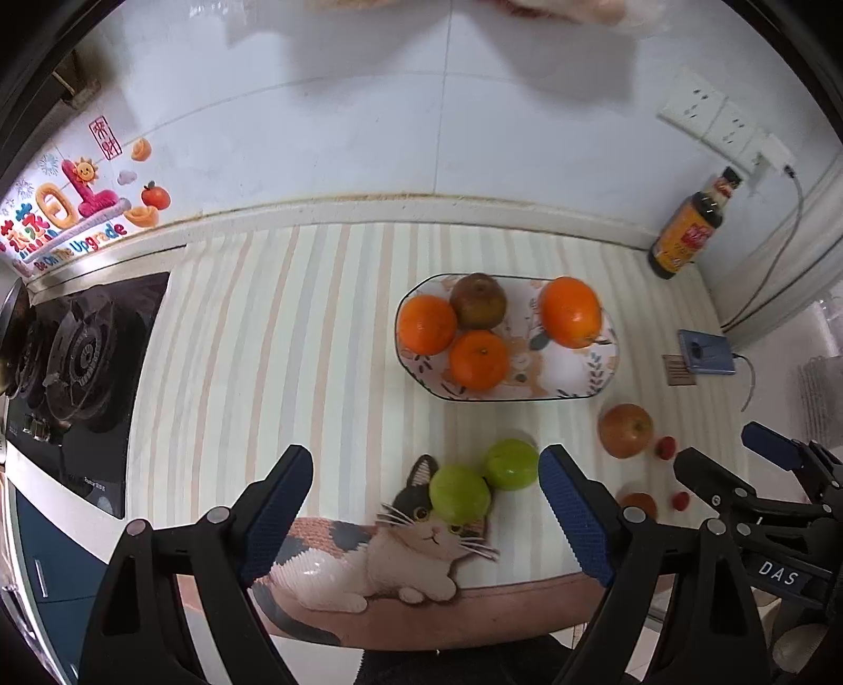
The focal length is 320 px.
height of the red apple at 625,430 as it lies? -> Approx. 0.060 m.
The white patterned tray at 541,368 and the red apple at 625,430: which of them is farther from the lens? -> The white patterned tray.
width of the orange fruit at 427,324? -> Approx. 0.060 m.
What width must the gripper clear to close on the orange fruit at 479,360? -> Approx. 0.060 m.
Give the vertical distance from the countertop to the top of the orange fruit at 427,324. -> Approx. 0.065 m.
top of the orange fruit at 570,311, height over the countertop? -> Approx. 0.080 m.
